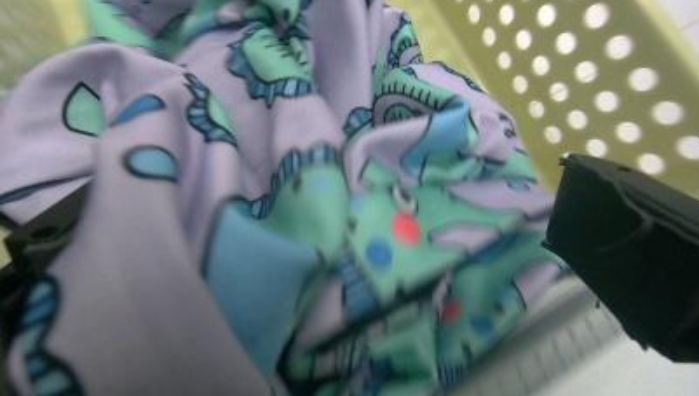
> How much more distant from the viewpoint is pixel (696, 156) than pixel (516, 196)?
3.2cm
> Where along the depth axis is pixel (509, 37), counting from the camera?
18.7cm
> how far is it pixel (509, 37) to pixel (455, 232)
13.9cm
